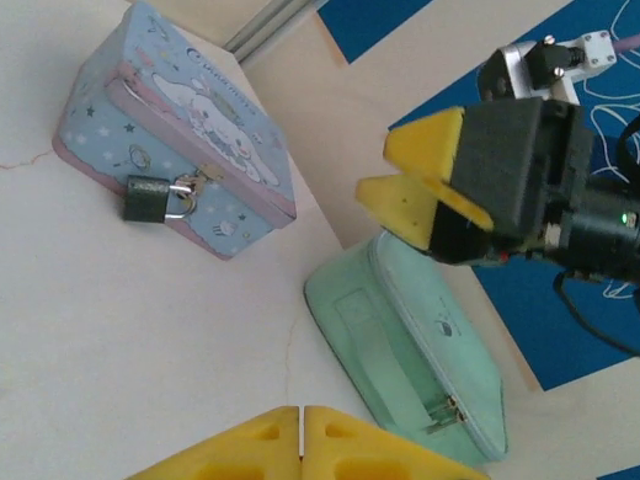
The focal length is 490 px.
* **padlock position in the image:** x=153, y=198
* **camera depth of the spot at pixel x=26, y=57:** 0.34 metres.
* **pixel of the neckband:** Not in the image.
* **the pale blue cartoon tin @ x=184, y=118 distance from viewpoint:** 0.32 metres.
* **pixel of the mint-green zip case:** x=411, y=358
